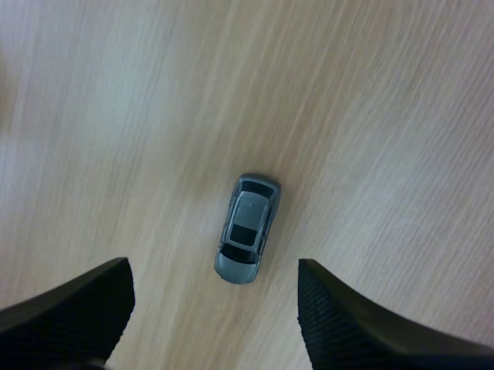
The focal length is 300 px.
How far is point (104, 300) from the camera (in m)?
0.092
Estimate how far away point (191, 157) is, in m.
0.179
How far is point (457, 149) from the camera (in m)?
0.164
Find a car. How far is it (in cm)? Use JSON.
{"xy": [248, 228], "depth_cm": 16.5}
